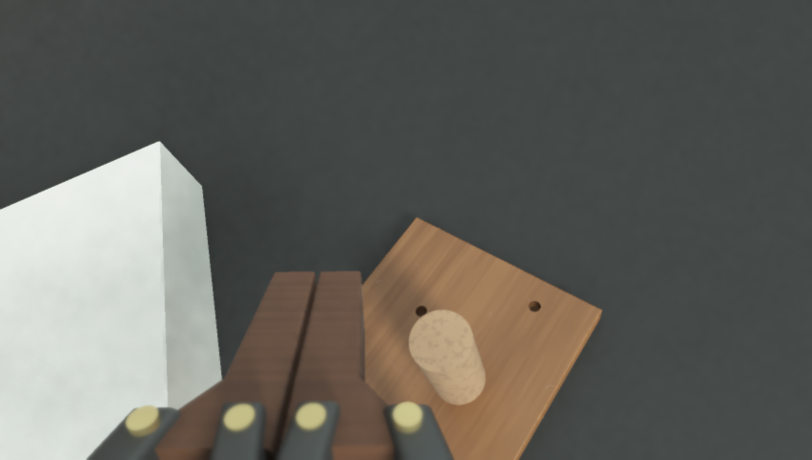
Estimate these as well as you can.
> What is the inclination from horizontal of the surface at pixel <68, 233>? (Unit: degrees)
0 deg
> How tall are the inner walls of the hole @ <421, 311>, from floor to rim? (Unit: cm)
0.5 cm
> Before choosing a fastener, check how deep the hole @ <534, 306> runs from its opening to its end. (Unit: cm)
0.5 cm
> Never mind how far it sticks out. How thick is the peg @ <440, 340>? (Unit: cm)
2.1 cm
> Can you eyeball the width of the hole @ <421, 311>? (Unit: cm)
0.5 cm
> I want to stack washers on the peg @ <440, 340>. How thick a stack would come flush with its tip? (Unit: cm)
4.1 cm
